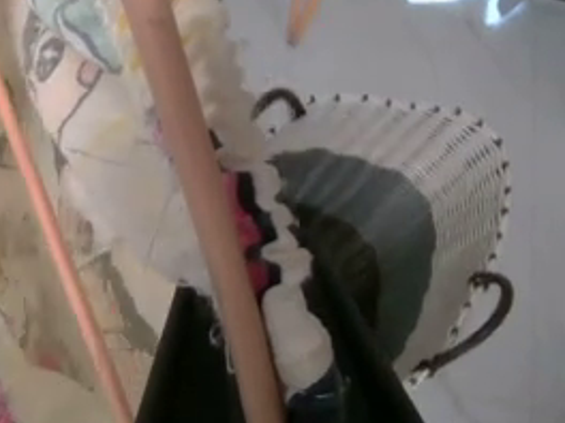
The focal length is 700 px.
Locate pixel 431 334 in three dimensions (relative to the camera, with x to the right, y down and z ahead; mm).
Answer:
(170, 145, 831)

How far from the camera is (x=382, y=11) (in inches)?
58.36

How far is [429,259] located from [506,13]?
810 millimetres

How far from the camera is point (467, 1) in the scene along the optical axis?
1.555 metres

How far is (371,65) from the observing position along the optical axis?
1.436 metres

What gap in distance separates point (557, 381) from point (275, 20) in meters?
0.869

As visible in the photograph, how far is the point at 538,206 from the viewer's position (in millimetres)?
1450

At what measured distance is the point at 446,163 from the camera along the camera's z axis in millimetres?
968

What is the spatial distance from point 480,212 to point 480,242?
5.1 cm

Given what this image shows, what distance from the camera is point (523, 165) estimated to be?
1481mm

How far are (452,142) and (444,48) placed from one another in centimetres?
62.4

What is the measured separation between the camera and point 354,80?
1.422m

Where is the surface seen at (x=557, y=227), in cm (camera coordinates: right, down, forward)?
(53.6, 3.5, 145.0)

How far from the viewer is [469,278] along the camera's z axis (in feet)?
2.699

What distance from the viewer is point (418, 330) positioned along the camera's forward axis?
88.7cm

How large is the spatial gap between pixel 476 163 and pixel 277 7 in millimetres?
644

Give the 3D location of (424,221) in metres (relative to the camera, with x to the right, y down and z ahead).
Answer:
(0.197, 0.016, 1.019)
